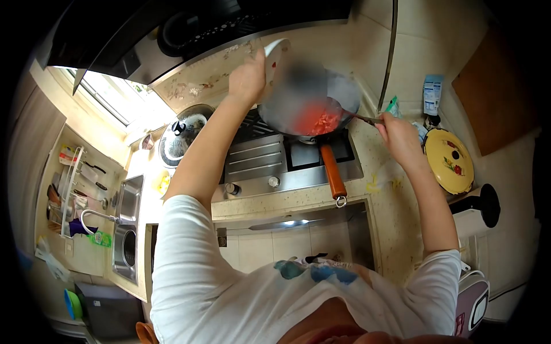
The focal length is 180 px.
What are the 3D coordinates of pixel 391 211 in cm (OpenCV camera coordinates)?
(37.7, 11.3, 49.5)

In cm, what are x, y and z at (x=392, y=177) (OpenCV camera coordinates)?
(39.4, -0.3, 51.8)

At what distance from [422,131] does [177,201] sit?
83.9 centimetres

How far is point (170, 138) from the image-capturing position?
62.1 centimetres

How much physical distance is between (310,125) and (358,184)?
25.6 cm

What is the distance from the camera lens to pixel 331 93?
0.477m

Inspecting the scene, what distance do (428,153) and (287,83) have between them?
58.4cm

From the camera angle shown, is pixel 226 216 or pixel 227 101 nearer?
pixel 227 101

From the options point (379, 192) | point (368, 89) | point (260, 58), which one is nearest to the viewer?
point (260, 58)

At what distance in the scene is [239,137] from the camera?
75.9cm

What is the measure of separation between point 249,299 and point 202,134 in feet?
0.851

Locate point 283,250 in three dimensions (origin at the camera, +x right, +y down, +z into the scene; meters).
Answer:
(0.043, 0.575, 1.307)

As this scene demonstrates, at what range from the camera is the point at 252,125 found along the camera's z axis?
760 millimetres

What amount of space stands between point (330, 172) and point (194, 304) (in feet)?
1.126

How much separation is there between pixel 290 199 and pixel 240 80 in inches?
16.25

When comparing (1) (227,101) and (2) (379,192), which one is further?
(2) (379,192)

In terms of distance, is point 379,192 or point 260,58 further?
point 379,192

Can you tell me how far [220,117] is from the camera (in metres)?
0.283

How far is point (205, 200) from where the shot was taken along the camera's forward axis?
0.877 feet

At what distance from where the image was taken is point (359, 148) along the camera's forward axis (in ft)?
1.985

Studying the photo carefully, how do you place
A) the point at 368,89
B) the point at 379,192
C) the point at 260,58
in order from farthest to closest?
1. the point at 368,89
2. the point at 379,192
3. the point at 260,58

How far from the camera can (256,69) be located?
294 mm

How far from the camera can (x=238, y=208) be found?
63.2 centimetres
